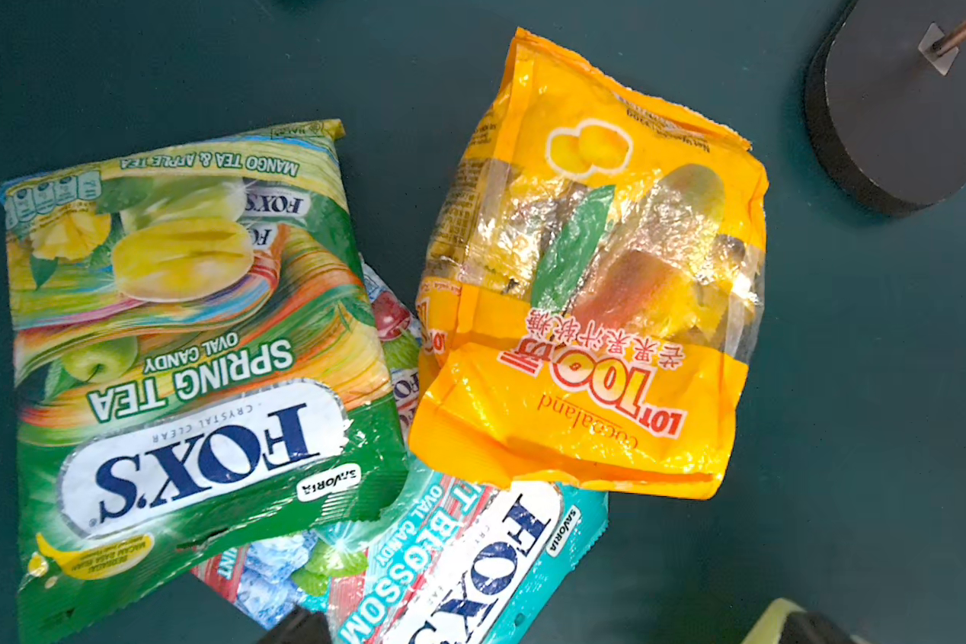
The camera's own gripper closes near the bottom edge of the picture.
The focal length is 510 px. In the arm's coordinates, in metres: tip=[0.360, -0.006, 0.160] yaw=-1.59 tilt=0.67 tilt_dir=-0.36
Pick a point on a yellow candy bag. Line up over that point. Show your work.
Yellow candy bag: pixel (591, 282)
Spot straight below the gripper: (480, 530)
Offset right in the image ≈ 0.042 m
Offset up in the image ≈ 0.097 m
Image right, in the arm's axes = (cos(yaw), sin(yaw)) = (cos(-1.59), sin(-1.59)) = (-0.019, -1.000)
Image up, in the arm's axes = (-sin(yaw), cos(yaw)) = (1.000, -0.019)
Move = offset right · image right + offset up · image up = 0.042 · (-0.019, -1.000) + 0.097 · (1.000, -0.019) = (0.096, -0.044) m
Goal = tip + move = (0.360, -0.006) + (0.096, -0.044) = (0.456, -0.050) m
Distance to move = √(0.096² + (-0.044)²) = 0.106 m
Already lined up (within 0.02 m)? 0.106 ≥ 0.02, so no
